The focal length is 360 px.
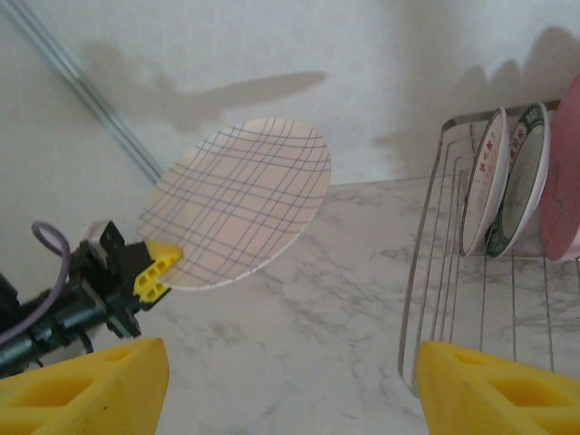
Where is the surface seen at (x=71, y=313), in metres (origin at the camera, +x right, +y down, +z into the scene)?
(-0.207, 0.088, 0.334)

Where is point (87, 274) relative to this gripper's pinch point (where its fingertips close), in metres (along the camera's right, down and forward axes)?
(-0.196, 0.016, 0.249)

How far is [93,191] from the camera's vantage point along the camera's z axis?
808 mm

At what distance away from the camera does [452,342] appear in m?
0.415

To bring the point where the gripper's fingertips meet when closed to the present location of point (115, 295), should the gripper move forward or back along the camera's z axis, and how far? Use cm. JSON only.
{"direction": "forward", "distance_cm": 25.0}

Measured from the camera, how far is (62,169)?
0.753 m

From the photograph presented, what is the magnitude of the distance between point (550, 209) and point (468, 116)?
0.616 ft

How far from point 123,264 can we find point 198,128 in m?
0.454

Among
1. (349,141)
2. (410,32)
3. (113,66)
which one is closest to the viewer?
(410,32)

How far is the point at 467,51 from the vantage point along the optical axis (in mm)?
446

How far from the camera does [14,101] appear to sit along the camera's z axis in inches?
26.90

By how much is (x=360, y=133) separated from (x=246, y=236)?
0.328 m

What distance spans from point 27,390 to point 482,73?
543 millimetres

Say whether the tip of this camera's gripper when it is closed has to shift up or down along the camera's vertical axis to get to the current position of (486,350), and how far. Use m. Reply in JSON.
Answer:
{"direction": "down", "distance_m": 0.108}

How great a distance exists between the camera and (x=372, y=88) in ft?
1.746

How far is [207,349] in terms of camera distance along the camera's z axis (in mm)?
570

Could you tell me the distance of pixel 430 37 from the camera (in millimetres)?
449

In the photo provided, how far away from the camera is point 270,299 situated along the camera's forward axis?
0.586m

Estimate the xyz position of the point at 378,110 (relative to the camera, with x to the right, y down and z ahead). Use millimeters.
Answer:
(139, -173, 557)

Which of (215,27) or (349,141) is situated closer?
(215,27)

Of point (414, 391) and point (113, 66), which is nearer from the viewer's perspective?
point (414, 391)

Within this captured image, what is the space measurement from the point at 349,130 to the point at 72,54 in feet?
1.941

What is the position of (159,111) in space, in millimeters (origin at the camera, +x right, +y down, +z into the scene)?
(-277, -232, 753)

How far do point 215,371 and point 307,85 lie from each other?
0.465 m

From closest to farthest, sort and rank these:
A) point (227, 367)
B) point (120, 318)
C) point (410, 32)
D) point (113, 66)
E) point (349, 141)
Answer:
point (120, 318) → point (410, 32) → point (227, 367) → point (349, 141) → point (113, 66)

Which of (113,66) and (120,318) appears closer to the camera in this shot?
(120,318)

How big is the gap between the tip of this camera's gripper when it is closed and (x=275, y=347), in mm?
449
